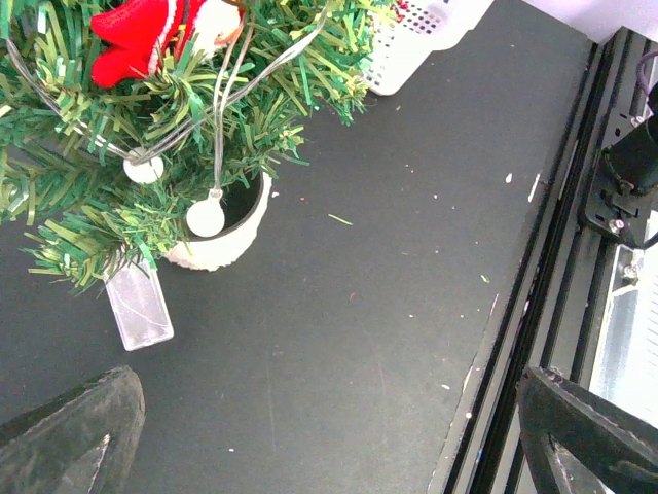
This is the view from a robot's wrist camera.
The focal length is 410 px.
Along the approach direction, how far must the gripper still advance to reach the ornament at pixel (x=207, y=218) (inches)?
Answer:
3.4 in
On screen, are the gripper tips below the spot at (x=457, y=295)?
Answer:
yes
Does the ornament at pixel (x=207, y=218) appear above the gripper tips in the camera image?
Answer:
yes
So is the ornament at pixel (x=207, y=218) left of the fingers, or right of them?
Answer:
left
